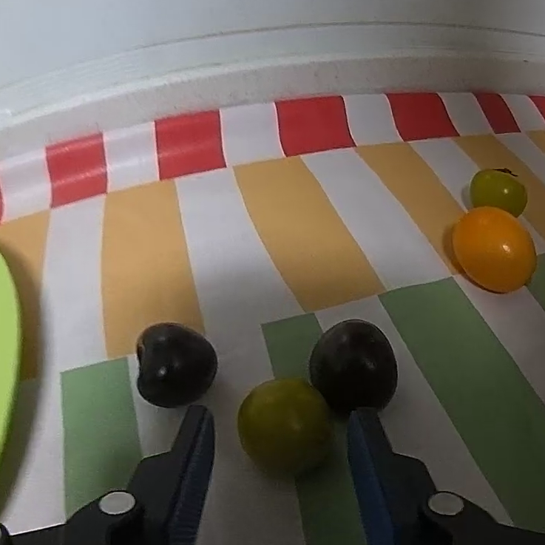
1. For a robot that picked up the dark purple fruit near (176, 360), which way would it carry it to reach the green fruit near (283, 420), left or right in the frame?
right
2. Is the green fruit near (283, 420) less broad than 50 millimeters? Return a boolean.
True
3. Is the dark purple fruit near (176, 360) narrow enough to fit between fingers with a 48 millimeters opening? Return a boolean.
True
